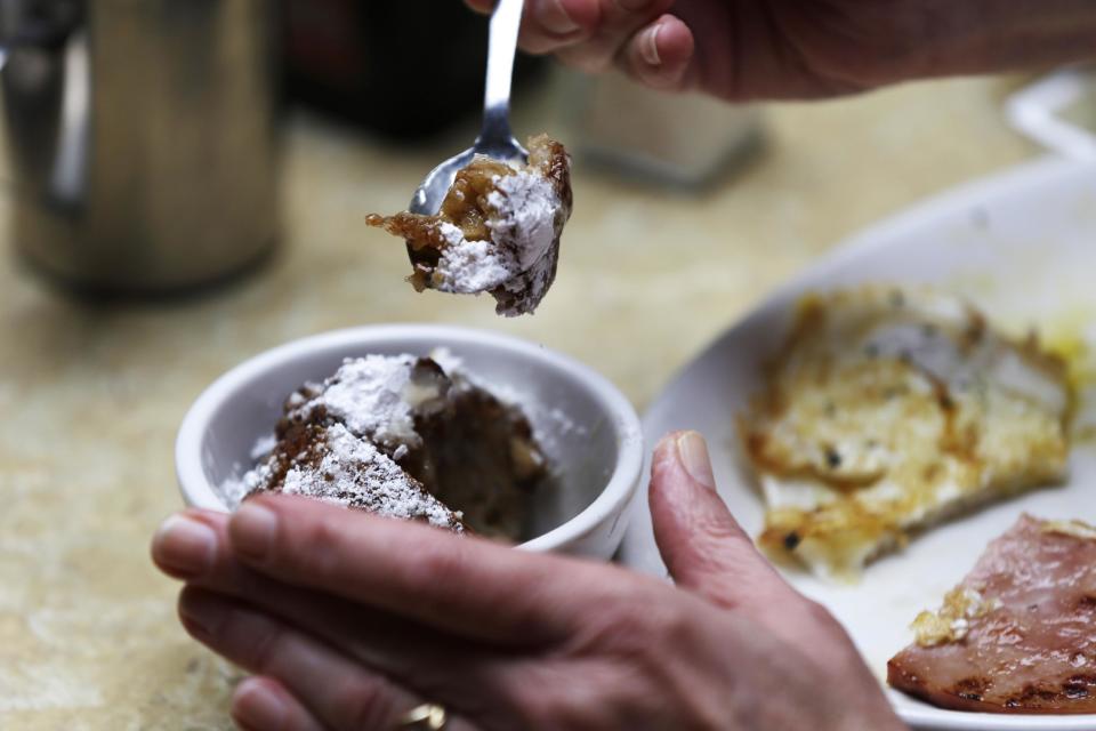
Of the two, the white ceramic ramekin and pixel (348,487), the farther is the white ceramic ramekin.
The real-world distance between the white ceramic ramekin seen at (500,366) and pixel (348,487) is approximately 64 millimetres.
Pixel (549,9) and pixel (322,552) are 175 millimetres apart.
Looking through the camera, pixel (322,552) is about 309 millimetres away.
